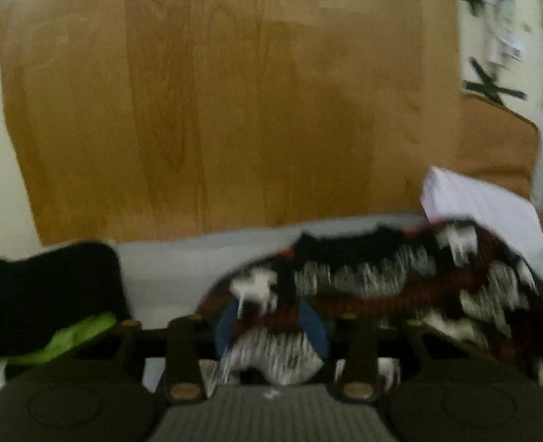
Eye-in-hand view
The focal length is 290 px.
Q: How much distance separates the camera from point [257, 77]?
A: 39.4 cm
Q: Where in the image can you see the white sheet-covered counter?
A: [170, 260]
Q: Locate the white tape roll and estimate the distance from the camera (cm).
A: I can't find the white tape roll in this picture.
